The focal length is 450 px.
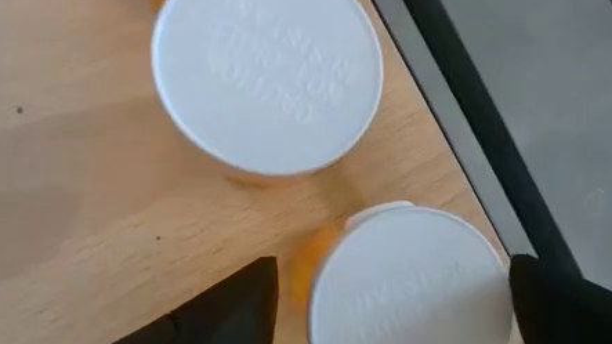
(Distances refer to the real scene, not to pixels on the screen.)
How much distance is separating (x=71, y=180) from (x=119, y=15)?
5.5 cm

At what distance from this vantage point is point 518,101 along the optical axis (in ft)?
4.26

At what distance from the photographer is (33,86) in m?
0.15

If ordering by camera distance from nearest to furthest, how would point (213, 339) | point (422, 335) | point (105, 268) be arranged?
1. point (213, 339)
2. point (422, 335)
3. point (105, 268)

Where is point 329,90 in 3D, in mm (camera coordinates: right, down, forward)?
(5, -16, 92)

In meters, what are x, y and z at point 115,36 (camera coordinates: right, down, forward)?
(-0.060, -0.043, 0.152)

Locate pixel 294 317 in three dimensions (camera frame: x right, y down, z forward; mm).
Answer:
(-3, 49, 149)

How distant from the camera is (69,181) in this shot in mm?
145

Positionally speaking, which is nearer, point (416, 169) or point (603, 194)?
point (416, 169)

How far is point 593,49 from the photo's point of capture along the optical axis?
1357 mm

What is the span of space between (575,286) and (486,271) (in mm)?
18

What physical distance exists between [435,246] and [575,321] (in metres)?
0.03

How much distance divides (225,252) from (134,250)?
0.03m

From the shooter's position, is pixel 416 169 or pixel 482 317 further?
pixel 416 169

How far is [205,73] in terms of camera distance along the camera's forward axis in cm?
8.9

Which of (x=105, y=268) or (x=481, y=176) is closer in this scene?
(x=105, y=268)

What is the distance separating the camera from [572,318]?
0.07m

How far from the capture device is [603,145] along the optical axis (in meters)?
1.32

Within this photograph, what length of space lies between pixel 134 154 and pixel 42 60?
3.9 centimetres

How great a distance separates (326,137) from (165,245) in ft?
0.26

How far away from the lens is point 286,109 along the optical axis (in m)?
0.09

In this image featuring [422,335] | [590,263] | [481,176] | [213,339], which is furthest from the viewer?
[590,263]

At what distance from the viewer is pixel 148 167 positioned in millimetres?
149
